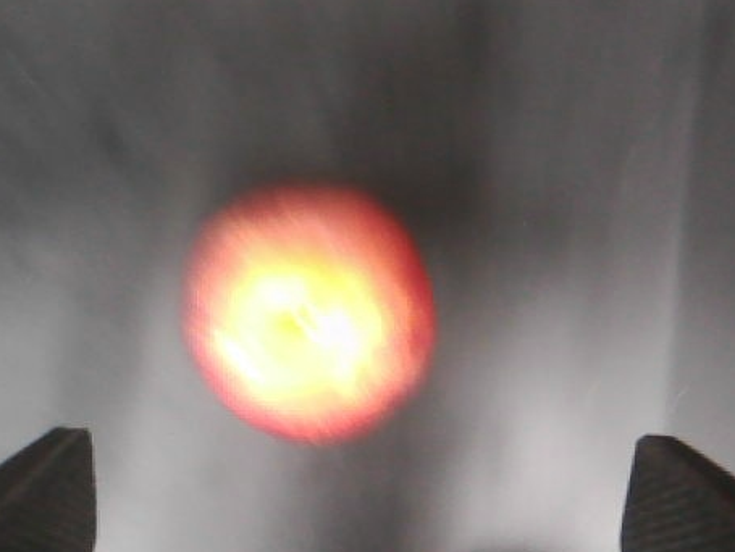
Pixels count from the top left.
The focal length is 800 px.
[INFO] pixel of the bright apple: <307, 310>
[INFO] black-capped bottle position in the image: no black-capped bottle in view
